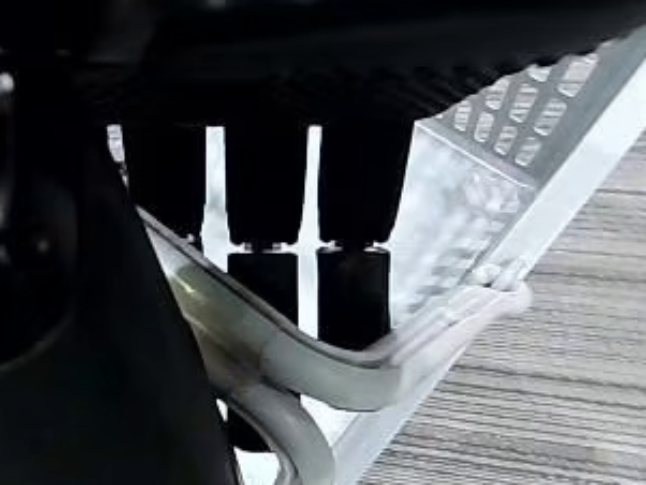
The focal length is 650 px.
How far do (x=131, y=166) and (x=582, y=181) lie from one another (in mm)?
161

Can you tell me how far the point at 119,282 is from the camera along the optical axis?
0.059m

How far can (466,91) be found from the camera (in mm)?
82

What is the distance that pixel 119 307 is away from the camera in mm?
58

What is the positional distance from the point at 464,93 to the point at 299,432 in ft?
0.187

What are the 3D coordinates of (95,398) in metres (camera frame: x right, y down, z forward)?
(-0.021, 0.014, 0.057)

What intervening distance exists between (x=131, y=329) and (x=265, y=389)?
0.149 ft

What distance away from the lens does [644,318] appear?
2.095ft

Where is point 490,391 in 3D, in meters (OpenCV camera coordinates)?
(0.151, 0.138, 0.614)

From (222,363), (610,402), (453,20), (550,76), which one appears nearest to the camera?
(453,20)

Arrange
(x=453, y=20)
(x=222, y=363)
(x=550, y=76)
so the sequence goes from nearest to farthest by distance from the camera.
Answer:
(x=453, y=20)
(x=222, y=363)
(x=550, y=76)

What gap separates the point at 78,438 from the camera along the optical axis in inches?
2.24

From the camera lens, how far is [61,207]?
54mm

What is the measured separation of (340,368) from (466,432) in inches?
20.94

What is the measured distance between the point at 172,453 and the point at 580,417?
1.987 feet

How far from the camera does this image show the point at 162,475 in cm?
6.7

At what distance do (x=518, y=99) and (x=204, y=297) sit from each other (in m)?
0.275

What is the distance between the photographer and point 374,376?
0.366 feet

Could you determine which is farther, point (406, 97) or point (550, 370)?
point (550, 370)

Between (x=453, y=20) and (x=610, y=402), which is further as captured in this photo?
(x=610, y=402)

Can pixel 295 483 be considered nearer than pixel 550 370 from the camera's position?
Yes

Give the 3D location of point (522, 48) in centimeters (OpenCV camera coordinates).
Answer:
(1.9, -1.8, 6.9)

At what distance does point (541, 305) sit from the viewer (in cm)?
64.5
